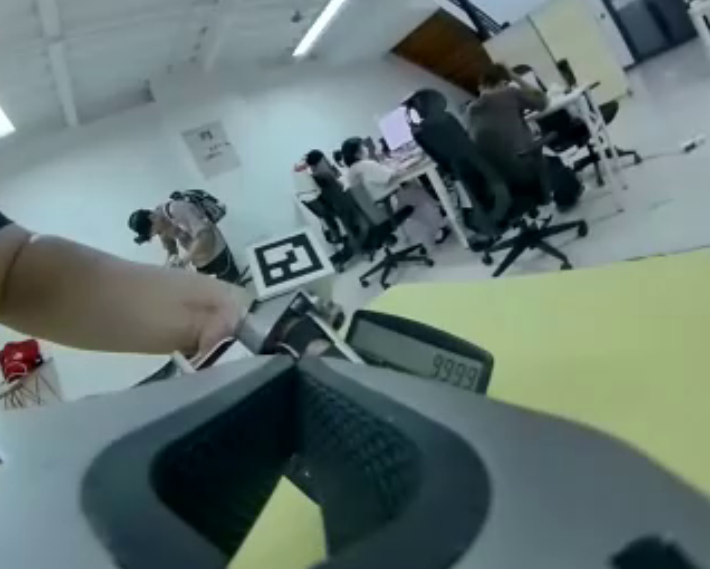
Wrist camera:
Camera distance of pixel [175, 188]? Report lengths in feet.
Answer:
9.5 ft
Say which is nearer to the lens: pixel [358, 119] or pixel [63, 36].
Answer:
Pixel [63, 36]
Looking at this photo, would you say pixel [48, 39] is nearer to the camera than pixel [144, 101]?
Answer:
Yep
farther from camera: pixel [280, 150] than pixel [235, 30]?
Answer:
Yep
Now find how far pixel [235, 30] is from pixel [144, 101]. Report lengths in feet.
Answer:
4.1 ft
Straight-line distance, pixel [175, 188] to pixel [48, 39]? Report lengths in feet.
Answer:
5.9 ft
